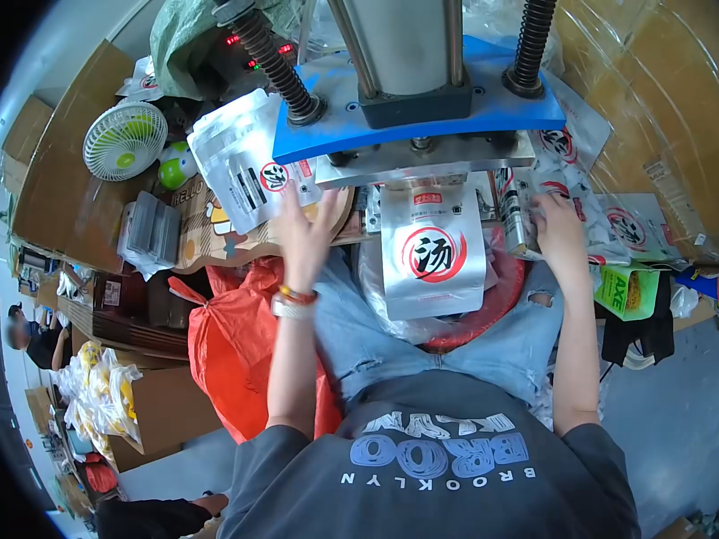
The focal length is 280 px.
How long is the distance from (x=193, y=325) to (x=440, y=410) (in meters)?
0.489

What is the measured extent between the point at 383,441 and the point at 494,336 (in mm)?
350

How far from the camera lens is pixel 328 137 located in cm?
19.1

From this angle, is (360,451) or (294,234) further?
(294,234)

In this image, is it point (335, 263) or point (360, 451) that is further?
point (335, 263)

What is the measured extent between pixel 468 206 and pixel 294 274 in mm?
238

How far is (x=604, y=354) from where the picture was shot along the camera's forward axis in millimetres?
501

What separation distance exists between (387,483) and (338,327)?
0.351 meters

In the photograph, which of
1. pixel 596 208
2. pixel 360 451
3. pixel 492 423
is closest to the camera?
pixel 360 451

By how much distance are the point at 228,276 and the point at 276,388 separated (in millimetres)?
450

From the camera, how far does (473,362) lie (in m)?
0.478

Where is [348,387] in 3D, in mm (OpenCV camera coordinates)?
(-25, 230, 502)

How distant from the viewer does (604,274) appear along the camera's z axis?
13.27 inches

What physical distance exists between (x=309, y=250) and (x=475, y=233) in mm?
209

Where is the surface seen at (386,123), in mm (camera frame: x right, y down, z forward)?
(17, -102, 173)

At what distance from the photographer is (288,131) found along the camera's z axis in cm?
20.3

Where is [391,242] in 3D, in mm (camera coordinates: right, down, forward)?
(39, -34, 343)

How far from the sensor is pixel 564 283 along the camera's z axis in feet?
0.825

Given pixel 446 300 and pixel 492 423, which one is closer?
pixel 492 423

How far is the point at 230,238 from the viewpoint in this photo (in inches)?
19.71

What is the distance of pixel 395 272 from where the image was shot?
13.38 inches

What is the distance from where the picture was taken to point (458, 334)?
0.524m

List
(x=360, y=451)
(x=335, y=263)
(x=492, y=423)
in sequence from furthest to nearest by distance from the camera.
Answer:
(x=335, y=263), (x=492, y=423), (x=360, y=451)
